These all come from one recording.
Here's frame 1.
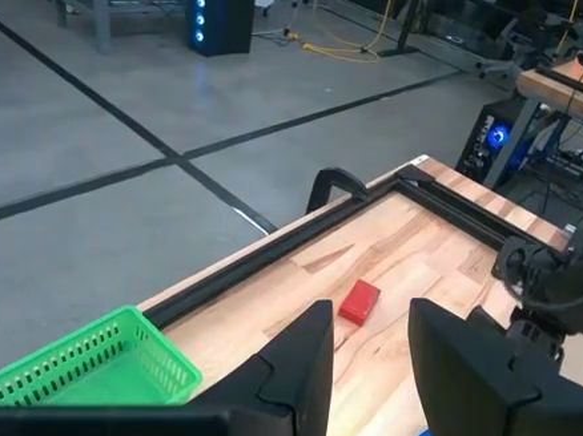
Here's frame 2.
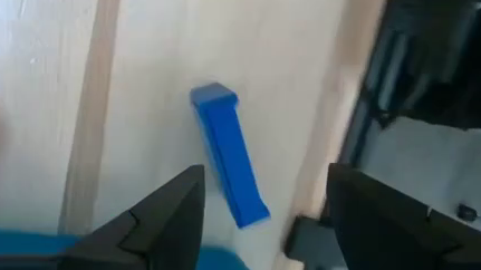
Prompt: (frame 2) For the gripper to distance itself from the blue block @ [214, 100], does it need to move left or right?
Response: Right

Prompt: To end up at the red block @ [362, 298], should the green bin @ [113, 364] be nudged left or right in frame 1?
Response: Right

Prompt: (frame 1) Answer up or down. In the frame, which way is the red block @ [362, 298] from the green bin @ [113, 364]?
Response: Up

